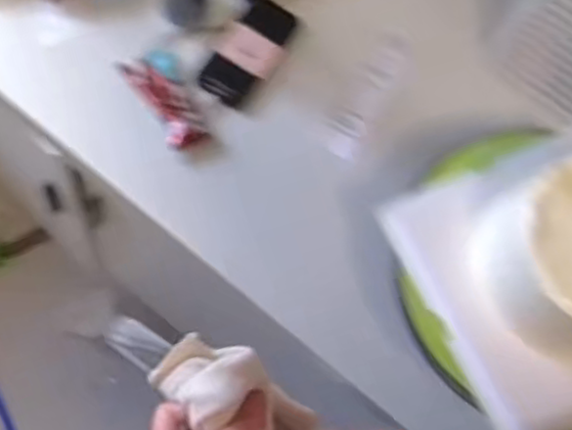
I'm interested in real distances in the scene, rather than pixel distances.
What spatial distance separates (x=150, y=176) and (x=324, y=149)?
20.9 cm

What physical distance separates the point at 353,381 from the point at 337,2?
0.46 metres

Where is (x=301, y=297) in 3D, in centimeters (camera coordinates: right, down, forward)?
(1.4, 9.3, 81.9)

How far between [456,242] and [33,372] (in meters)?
1.08

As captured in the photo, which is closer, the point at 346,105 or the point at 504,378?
the point at 504,378

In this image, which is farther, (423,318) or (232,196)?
(232,196)

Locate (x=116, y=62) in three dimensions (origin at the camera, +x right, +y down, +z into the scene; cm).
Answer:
(-20.6, -18.7, 84.6)

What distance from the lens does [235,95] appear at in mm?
873

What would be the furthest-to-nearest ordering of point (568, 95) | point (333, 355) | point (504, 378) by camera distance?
point (568, 95)
point (333, 355)
point (504, 378)

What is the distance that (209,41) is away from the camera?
878 mm

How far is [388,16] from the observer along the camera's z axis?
909 mm

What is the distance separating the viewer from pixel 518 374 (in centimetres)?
66.8

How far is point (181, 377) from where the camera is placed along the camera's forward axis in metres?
0.55

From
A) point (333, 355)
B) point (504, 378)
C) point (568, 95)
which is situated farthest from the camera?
point (568, 95)

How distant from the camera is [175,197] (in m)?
0.81

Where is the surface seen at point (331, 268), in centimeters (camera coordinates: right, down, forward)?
(4.8, 6.1, 83.6)

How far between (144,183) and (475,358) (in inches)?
15.23

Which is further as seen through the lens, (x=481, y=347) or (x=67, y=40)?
(x=67, y=40)

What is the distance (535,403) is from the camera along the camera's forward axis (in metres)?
0.66

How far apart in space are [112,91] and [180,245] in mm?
201

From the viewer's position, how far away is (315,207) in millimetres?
843

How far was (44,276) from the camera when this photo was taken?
1508mm

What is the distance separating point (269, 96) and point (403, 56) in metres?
0.17
